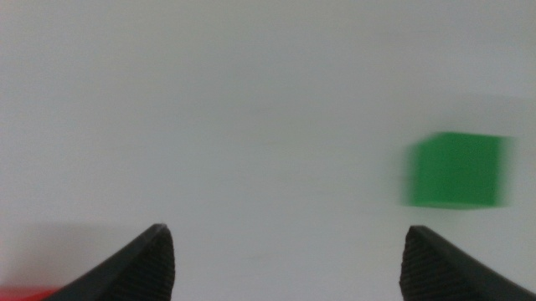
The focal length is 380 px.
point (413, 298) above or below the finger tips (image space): below
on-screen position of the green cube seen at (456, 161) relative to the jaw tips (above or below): above
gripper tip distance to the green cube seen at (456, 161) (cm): 19.7
